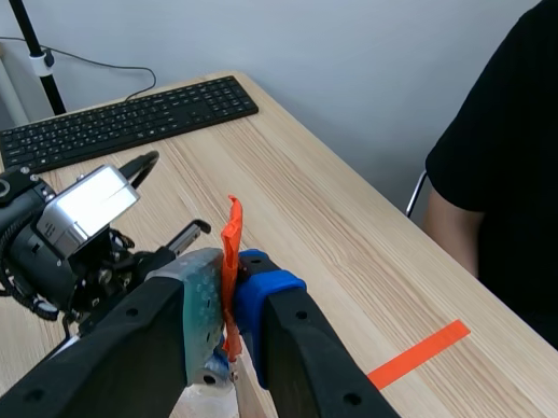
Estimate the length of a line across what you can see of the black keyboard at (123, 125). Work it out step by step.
True size: about 41.9 cm
Opposite edges: (1, 157), (247, 94)
Apparent size = sqrt((247 - 1)^2 + (157 - 94)^2) = 254 px
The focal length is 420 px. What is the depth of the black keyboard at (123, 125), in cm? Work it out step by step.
Depth = focal length * true size / apparent size = 420 * 41.9 / 254 = 69.3 cm
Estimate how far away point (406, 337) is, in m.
0.48
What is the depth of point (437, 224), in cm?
63.6
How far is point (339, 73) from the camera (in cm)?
82.5
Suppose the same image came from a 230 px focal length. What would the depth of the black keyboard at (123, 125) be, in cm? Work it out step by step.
Depth = focal length * true size / apparent size = 230 * 41.9 / 254 = 37.9 cm
